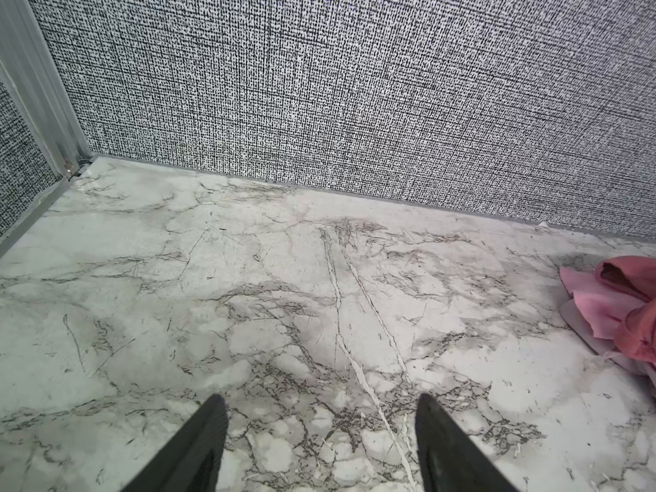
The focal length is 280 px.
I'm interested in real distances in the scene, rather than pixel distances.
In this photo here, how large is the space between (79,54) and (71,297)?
29.9cm

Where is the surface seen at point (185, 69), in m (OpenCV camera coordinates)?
(-0.191, -0.220, 0.362)

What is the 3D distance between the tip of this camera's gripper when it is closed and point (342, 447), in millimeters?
165

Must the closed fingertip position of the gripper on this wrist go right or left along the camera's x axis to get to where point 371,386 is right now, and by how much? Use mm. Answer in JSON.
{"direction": "right", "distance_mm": 45}

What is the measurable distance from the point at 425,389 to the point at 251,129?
39.4cm

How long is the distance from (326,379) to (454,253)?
0.269m

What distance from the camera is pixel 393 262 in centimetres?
37.7

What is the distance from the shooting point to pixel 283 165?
458mm

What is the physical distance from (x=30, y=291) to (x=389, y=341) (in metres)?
0.353

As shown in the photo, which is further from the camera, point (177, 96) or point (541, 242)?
point (541, 242)

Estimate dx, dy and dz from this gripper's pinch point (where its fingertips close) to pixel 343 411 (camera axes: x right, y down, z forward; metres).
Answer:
(0.018, 0.084, 0.148)

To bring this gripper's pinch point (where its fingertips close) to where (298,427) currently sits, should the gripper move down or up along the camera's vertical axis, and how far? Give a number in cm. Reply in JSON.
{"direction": "down", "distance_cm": 8.8}

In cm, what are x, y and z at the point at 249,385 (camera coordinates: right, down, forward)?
(-6.9, 11.4, 23.6)

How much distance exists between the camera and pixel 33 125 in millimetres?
346

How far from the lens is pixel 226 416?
0.091 metres

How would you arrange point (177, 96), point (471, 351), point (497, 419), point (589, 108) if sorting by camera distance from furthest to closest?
point (589, 108)
point (177, 96)
point (471, 351)
point (497, 419)

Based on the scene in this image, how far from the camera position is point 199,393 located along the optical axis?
22.3 cm

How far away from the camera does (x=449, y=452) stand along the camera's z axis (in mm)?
69

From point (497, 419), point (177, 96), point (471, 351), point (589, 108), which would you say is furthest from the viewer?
point (589, 108)

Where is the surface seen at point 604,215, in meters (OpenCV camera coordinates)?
(0.545, -0.057, 0.569)

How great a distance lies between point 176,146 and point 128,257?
0.671 ft

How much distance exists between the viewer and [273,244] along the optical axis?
34.9cm

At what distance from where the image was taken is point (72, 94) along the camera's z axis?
368mm

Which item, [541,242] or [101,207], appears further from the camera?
[541,242]

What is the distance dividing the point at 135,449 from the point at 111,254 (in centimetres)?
18.7

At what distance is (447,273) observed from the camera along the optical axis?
15.19 inches
